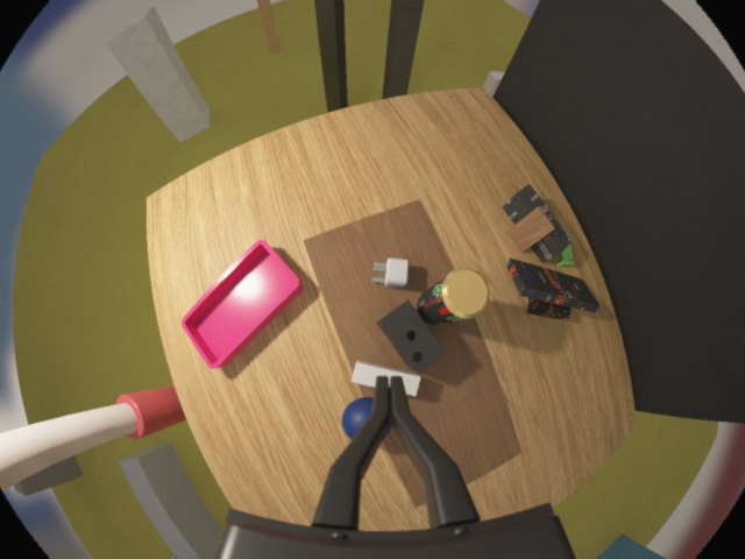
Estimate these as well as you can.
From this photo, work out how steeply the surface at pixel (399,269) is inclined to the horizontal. 0 deg
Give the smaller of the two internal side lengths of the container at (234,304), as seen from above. 8.2 centimetres
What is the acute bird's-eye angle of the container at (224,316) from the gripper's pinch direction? 46 deg
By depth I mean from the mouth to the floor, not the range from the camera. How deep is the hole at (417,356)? 1.1 centimetres
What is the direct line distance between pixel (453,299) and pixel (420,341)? 8.8 centimetres
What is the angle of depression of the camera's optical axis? 78 deg
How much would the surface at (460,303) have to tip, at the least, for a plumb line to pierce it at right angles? 1 deg
